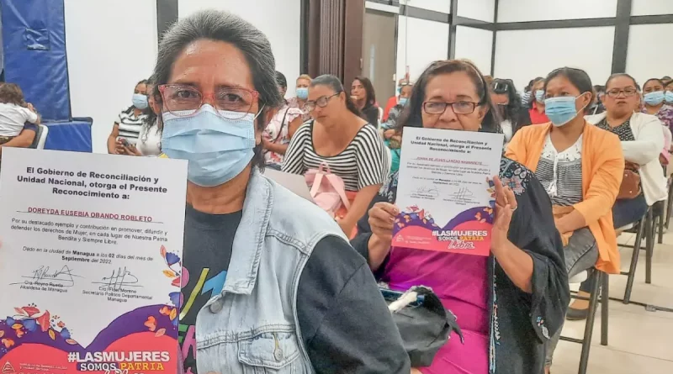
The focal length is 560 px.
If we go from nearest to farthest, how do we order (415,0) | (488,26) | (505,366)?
(505,366) → (415,0) → (488,26)

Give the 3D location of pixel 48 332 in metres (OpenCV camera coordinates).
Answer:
(-0.47, 0.24, 0.91)

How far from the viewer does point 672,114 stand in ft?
19.1

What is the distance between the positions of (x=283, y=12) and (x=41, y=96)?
346 centimetres

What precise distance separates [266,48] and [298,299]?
539mm

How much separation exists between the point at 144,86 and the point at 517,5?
10885 mm

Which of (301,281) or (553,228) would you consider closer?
(301,281)

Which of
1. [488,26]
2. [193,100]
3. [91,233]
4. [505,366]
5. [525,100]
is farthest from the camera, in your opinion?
[488,26]

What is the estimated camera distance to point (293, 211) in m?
1.11

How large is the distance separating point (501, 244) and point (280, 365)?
31.2 inches

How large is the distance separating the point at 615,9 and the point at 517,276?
40.7 ft

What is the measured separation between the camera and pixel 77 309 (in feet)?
2.99

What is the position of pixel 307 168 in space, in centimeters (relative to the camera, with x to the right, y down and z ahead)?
(-15, -10, 296)

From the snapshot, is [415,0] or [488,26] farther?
[488,26]

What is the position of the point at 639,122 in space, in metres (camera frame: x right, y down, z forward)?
(1.95, -0.42, 3.59)

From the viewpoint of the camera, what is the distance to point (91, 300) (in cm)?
91

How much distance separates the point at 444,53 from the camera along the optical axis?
12.0m

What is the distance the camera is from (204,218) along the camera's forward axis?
3.75 ft

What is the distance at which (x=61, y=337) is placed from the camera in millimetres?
908

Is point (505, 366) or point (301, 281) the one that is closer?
point (301, 281)

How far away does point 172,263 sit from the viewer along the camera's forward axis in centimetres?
91

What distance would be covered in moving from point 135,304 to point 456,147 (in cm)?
92

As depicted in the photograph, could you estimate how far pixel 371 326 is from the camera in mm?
1049
